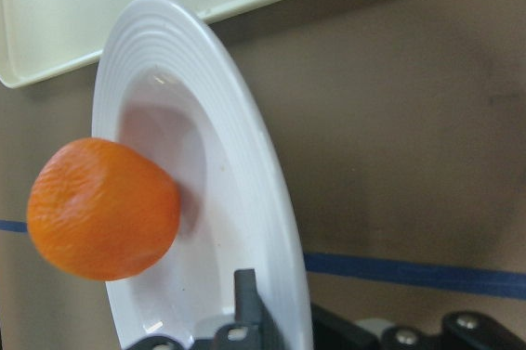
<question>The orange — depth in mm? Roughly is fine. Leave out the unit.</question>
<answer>223</answer>
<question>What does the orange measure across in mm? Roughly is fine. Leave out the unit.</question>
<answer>80</answer>
